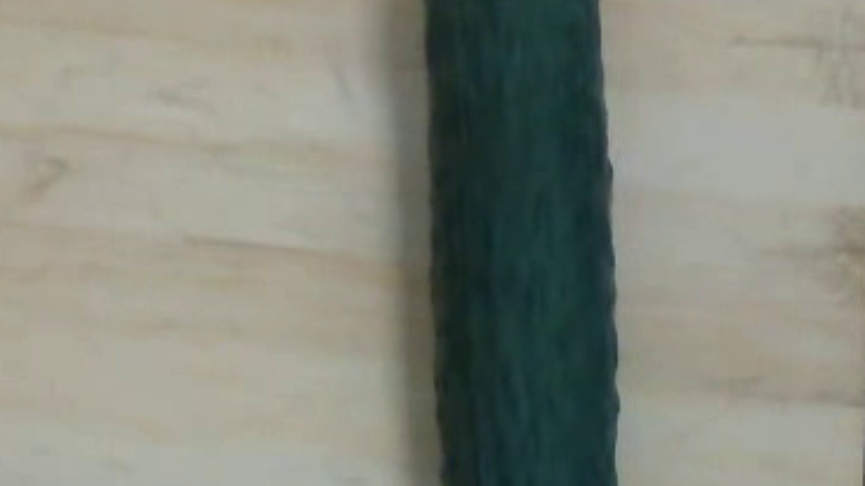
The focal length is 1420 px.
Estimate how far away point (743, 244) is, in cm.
33.0
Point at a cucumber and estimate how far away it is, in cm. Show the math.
Position in the image: (522, 246)
Edges: (436, 333), (612, 326)
Span in pixels = sqrt((612 - 436)**2 + (333 - 326)**2) = 176 px
Physical span ~ 3.7 cm
Depth = focal length * physical span / span in pixels = 1420 * 3.7 / 176 = 29.9 cm
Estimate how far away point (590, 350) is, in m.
0.292
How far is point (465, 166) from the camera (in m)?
0.302
